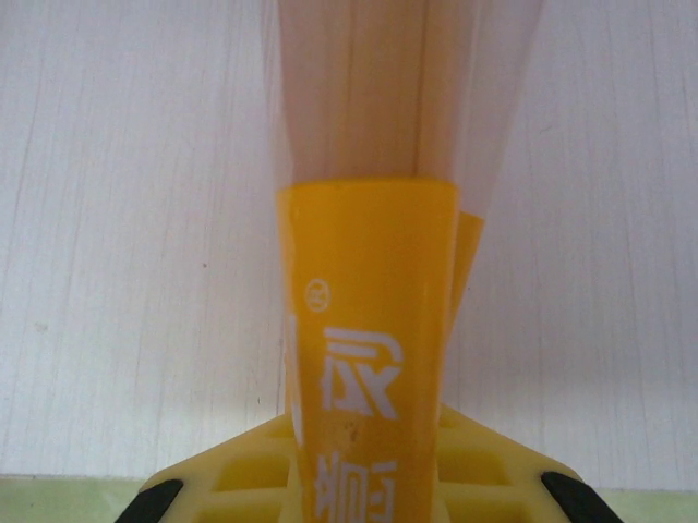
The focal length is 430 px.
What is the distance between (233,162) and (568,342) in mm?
122

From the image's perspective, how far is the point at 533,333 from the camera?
0.133 metres

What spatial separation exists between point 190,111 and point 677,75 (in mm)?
172

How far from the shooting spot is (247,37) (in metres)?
0.149

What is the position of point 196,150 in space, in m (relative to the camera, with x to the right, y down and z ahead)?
(-0.052, -0.037, 0.141)

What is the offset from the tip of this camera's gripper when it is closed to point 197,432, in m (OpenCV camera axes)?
(-0.047, 0.014, 0.032)

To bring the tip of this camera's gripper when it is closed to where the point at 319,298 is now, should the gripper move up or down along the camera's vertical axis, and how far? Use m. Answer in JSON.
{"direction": "up", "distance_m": 0.032}

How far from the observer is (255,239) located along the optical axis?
0.136 m

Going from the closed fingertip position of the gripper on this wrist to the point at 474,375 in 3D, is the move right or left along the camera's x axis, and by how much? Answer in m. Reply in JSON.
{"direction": "right", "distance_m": 0.036}

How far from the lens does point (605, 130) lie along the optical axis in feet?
0.479

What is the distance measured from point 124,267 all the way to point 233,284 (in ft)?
0.115

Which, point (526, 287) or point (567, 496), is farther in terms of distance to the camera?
point (526, 287)

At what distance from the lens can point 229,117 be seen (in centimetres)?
14.3

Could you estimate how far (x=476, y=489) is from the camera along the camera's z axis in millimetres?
59

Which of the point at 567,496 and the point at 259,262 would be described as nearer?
the point at 567,496

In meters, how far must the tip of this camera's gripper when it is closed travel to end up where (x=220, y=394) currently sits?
0.054

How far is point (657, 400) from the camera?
0.130 m

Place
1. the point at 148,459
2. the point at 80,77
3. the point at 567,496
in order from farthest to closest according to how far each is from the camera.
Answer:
the point at 80,77, the point at 148,459, the point at 567,496

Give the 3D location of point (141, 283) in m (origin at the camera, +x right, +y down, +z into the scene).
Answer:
(-0.066, 0.007, 0.133)

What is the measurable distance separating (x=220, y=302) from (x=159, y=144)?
5.8cm

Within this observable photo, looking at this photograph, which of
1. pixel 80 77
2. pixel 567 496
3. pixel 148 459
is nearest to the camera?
pixel 567 496

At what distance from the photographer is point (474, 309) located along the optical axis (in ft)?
0.439

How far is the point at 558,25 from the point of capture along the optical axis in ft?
0.501

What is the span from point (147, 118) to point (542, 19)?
0.473ft

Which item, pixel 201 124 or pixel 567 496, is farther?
pixel 201 124

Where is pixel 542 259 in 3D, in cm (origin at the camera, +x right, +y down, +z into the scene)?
(6.2, -0.1, 13.7)

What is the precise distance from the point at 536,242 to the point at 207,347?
0.110 meters
